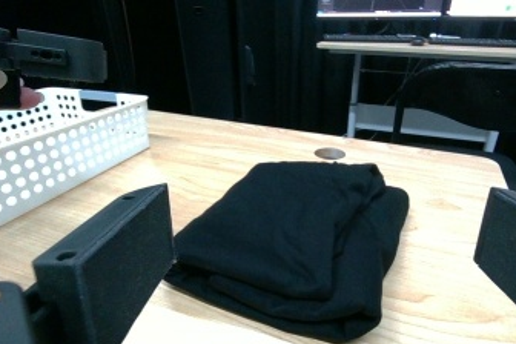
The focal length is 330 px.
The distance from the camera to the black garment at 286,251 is 270 millimetres.
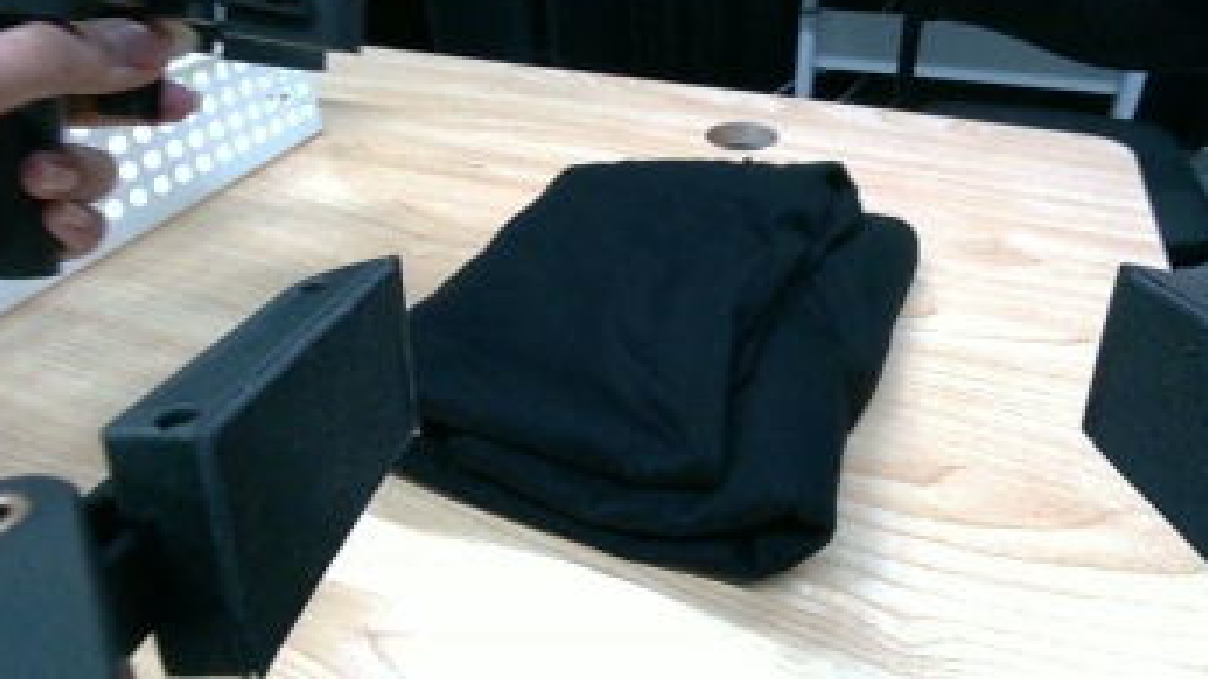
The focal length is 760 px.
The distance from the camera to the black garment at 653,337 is 286 millimetres.
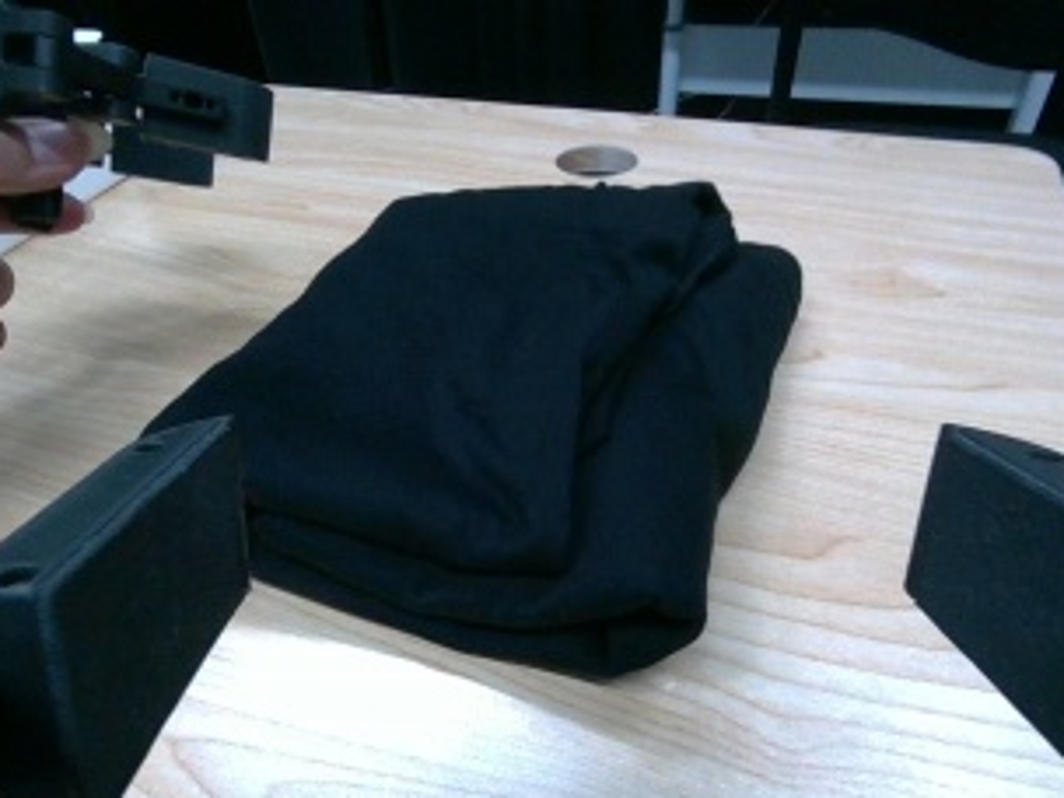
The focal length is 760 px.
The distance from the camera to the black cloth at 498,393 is 240 millimetres.
